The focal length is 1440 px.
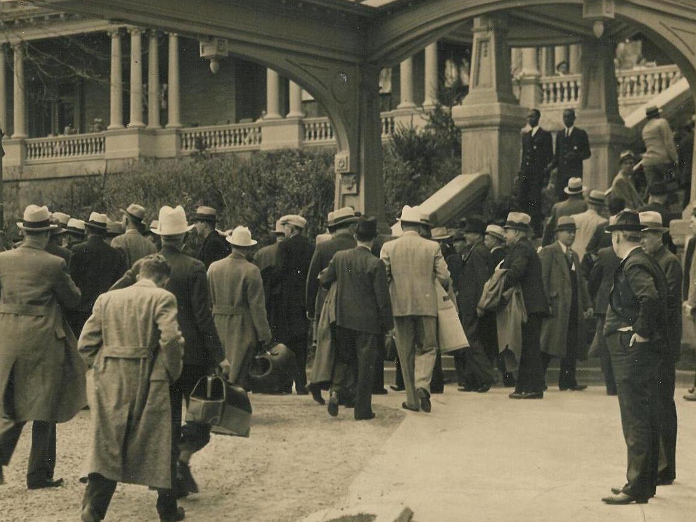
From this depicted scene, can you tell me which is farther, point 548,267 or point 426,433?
point 548,267

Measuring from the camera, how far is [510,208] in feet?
65.0

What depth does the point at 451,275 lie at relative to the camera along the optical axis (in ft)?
53.3

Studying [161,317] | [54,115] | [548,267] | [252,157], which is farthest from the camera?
[54,115]

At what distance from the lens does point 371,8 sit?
1706 cm

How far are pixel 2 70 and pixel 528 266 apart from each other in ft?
101

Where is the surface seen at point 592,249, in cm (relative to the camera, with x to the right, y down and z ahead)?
(272, -13, 1600)

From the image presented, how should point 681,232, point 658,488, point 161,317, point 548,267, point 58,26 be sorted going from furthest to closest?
point 58,26 → point 681,232 → point 548,267 → point 658,488 → point 161,317

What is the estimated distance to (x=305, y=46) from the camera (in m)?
16.7

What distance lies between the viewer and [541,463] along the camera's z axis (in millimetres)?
11174

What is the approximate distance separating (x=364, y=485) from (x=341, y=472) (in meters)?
0.50

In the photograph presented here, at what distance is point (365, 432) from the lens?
1262cm

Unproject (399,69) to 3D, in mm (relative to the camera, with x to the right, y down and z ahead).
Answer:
(1560, -5771, 43354)

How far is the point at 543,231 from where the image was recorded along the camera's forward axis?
18207 mm

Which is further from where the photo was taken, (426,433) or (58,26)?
(58,26)

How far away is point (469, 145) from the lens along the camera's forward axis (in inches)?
819

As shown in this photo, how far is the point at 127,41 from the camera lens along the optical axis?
158 feet

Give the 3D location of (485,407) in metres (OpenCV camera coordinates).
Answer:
(1.34, 1.43, 14.08)

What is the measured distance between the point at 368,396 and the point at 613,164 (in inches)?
343

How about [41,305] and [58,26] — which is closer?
[41,305]

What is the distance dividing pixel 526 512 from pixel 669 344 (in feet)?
5.13

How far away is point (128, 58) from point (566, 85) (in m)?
22.5

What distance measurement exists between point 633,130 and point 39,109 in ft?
108
